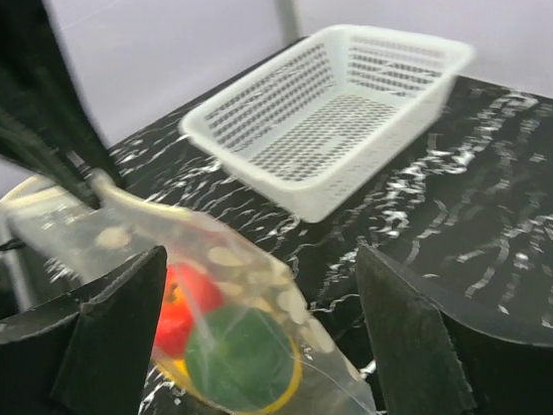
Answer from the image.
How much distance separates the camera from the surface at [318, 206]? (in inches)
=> Close to 18.4 in.
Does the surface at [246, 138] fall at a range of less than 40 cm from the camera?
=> no
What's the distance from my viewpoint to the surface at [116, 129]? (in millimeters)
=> I'd estimate 796 mm.
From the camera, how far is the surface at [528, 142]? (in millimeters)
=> It's 524 mm away.
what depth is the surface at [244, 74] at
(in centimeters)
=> That's 85.8 cm.
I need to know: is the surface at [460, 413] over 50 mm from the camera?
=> yes
